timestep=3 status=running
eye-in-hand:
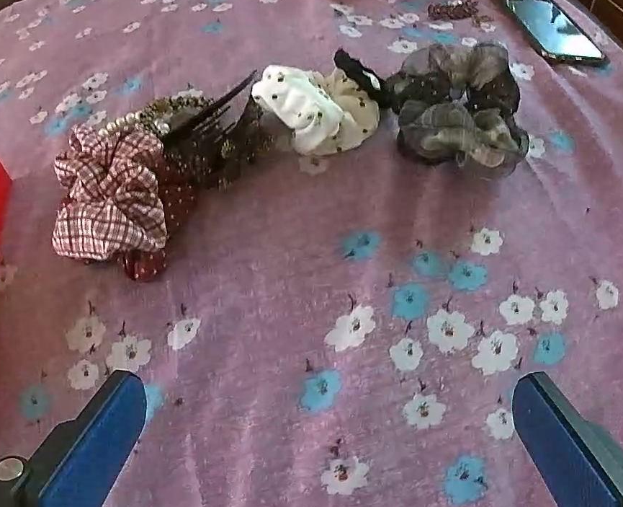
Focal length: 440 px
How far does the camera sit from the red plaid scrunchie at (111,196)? 220 millimeters
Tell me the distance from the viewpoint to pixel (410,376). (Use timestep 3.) 210 millimeters
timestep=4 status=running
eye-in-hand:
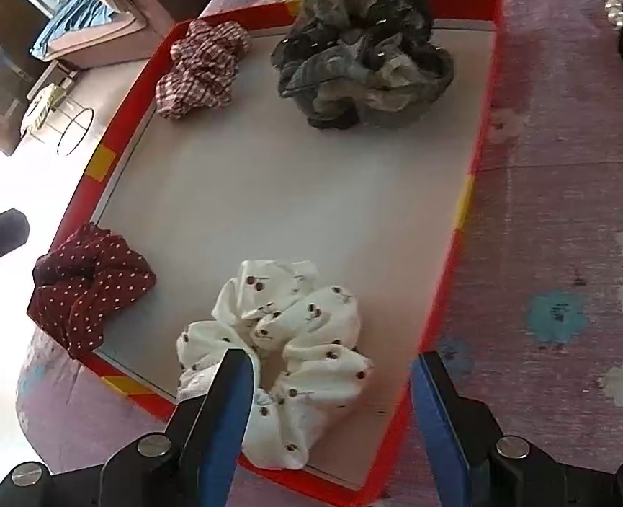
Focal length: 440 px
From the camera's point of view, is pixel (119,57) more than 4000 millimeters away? nope
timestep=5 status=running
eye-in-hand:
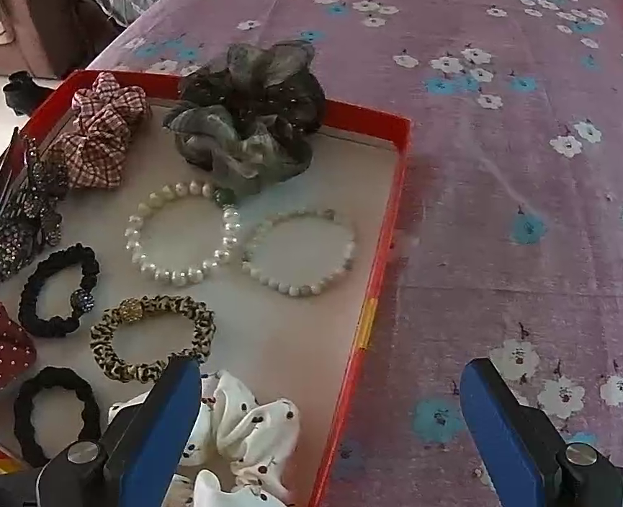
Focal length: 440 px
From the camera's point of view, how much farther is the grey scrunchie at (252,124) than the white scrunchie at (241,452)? 66 millimeters
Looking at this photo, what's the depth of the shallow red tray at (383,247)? 222 millimeters
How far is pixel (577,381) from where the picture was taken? 200 millimeters
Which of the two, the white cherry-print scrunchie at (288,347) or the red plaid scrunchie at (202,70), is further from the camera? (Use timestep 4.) the red plaid scrunchie
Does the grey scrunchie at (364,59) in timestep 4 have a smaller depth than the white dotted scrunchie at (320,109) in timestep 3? yep
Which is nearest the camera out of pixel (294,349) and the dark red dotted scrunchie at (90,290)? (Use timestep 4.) pixel (294,349)
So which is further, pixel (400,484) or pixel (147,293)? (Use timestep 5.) pixel (147,293)
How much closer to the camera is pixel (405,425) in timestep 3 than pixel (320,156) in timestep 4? 39 millimeters
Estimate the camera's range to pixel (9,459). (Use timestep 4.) 1518 millimeters
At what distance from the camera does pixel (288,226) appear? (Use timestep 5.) 250 millimeters
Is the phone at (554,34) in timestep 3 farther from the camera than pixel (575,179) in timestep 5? yep
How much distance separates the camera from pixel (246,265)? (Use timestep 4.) 193 millimeters
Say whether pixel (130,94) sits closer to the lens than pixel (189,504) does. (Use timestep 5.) nope
